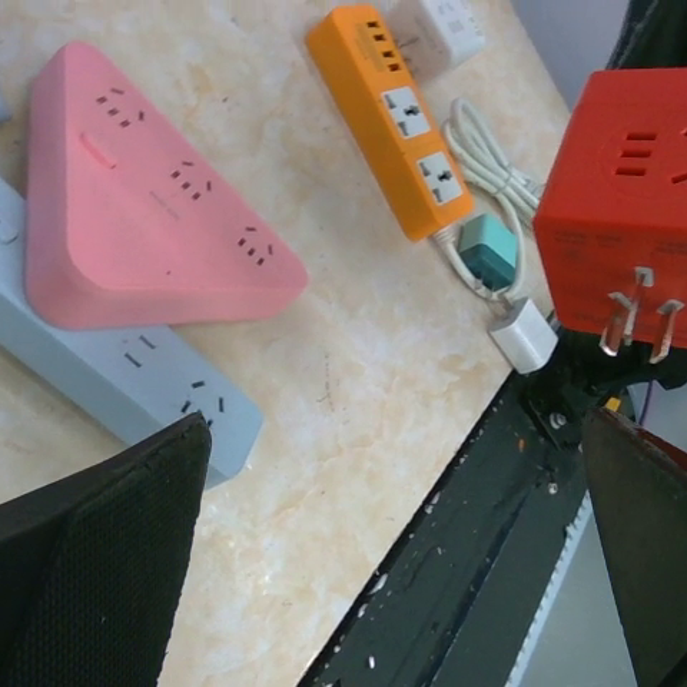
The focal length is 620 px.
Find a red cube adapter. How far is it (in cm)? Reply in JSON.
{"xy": [656, 225], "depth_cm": 15.2}
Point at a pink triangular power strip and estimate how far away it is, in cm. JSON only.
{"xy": [155, 251], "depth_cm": 24.6}
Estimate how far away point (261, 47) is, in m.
0.388
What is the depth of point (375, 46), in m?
0.416
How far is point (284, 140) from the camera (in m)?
0.382
